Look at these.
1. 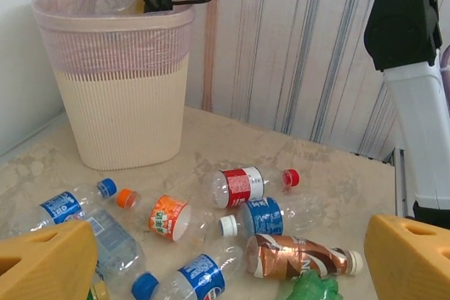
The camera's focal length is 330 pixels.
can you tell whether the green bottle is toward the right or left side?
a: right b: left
a
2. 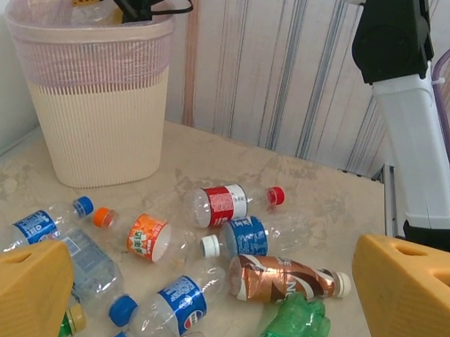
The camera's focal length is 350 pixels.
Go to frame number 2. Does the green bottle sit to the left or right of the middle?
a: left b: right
b
